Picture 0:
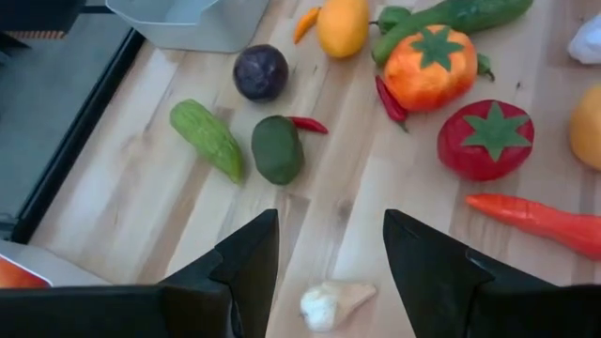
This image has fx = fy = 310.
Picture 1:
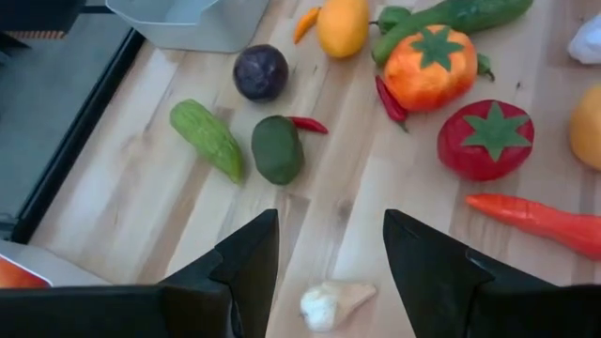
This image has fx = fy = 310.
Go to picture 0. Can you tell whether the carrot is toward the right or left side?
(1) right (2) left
1
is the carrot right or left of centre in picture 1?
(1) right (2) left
1
